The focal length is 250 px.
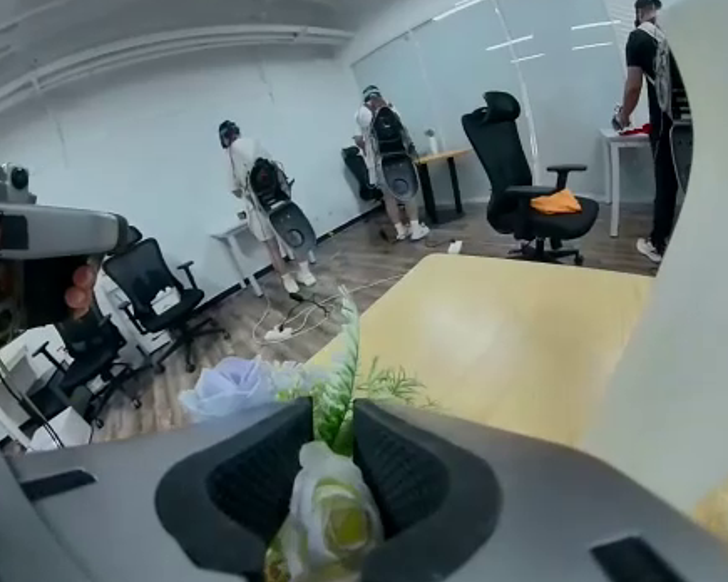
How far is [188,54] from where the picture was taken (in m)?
1.830

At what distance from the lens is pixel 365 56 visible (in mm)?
2978

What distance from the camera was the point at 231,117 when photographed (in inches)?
96.10

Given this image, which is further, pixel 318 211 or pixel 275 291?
pixel 318 211

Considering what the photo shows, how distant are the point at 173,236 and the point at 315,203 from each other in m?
2.030

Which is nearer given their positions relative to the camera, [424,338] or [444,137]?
[424,338]

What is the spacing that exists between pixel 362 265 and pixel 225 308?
160.1cm

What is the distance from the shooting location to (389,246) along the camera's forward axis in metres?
2.858

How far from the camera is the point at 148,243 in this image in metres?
1.750

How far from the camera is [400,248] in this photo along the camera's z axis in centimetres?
271.2

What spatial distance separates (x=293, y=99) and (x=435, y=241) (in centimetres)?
280.8

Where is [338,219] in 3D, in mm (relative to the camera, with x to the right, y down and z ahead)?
(-388, -1141, 3948)

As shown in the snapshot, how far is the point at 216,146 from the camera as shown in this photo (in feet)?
7.879

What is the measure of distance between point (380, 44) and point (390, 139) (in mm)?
2169

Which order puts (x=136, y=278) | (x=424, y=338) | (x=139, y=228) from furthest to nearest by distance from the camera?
(x=139, y=228)
(x=136, y=278)
(x=424, y=338)

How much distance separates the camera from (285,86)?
9.218ft

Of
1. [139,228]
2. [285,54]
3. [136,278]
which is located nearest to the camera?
[136,278]

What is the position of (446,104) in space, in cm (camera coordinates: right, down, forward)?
(114.9, -240.7, 282.0)

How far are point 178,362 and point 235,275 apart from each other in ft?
4.422

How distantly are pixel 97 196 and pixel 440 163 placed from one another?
423.9 cm

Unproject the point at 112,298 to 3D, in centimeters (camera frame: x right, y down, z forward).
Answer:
(-232.4, 11.3, 169.9)

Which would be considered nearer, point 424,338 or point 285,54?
point 424,338

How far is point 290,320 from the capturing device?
2.042 meters
